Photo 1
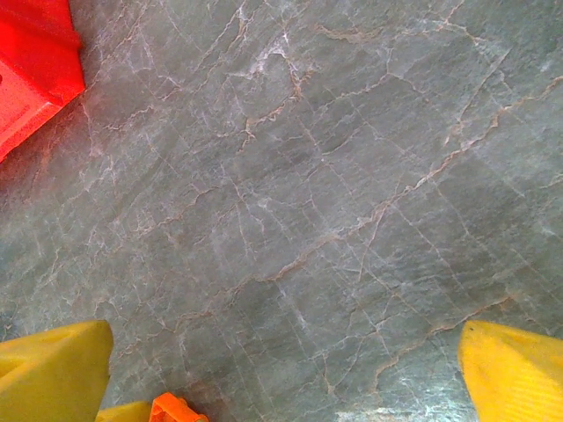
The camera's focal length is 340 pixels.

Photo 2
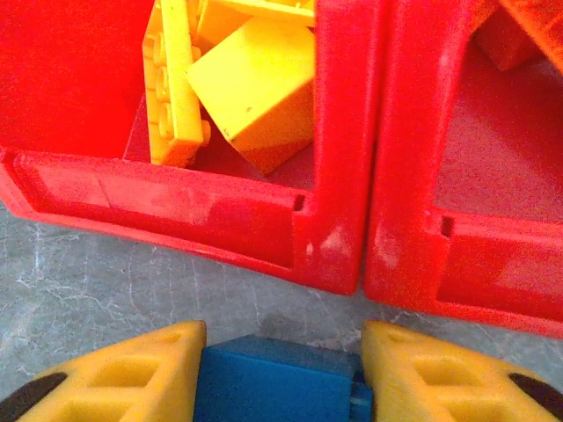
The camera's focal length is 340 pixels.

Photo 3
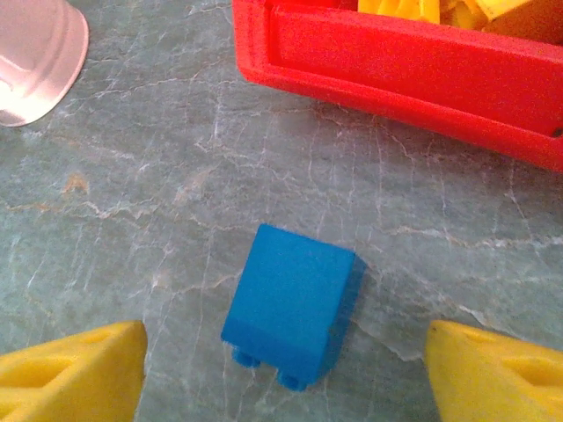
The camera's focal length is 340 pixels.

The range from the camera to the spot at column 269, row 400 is 0.13 metres.
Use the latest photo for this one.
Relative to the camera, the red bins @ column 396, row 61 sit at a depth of 0.10 metres.
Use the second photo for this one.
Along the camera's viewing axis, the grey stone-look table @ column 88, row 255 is 0.14 metres out.
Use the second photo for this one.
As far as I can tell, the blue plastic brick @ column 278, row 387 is 0.08 metres from the camera.
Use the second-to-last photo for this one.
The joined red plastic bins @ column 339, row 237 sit 0.07 metres from the camera.
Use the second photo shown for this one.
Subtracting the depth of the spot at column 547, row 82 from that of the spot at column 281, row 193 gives -0.03 metres.
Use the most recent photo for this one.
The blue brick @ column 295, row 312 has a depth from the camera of 0.10 metres.
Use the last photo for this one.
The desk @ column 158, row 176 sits 0.17 metres from the camera.
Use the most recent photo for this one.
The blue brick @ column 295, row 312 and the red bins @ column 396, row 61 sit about 0.08 metres from each other.
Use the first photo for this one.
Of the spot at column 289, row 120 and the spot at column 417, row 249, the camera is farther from the spot at column 289, row 120.
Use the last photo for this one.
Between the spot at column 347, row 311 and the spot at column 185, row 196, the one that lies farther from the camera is the spot at column 185, row 196.
